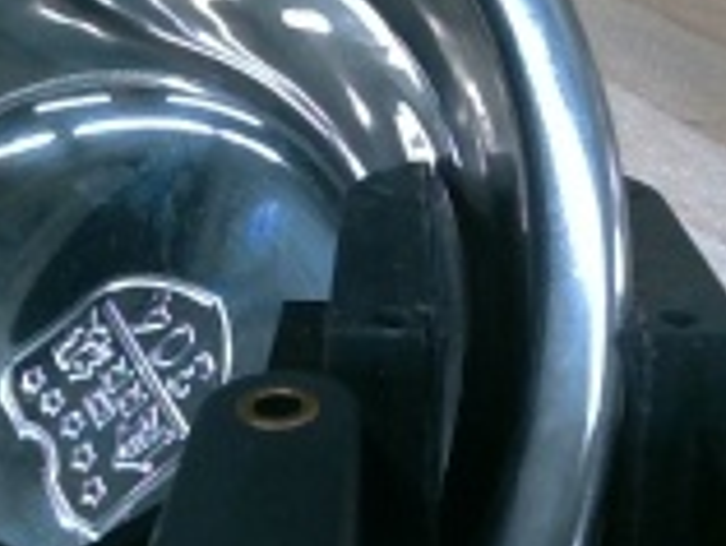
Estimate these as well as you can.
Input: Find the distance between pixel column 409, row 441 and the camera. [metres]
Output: 0.073 metres
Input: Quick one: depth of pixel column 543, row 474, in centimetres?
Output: 6.7 centimetres
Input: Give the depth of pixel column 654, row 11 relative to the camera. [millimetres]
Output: 126 millimetres
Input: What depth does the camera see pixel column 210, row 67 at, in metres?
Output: 0.121 metres
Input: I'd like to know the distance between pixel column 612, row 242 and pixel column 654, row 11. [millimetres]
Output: 67 millimetres
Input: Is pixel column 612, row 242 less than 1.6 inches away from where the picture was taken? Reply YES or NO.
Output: NO
